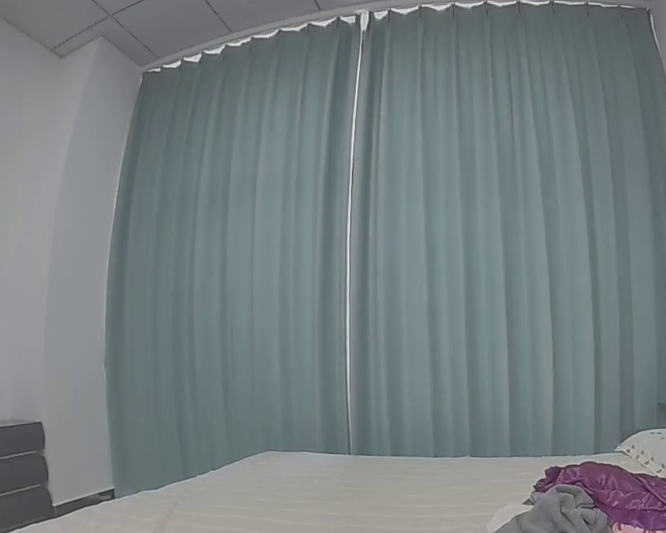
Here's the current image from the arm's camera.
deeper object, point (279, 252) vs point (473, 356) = Point (279, 252).
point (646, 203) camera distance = 5.7 feet.
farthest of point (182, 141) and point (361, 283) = Point (182, 141).
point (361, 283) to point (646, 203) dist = 4.8 feet.
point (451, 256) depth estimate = 6.5 feet.
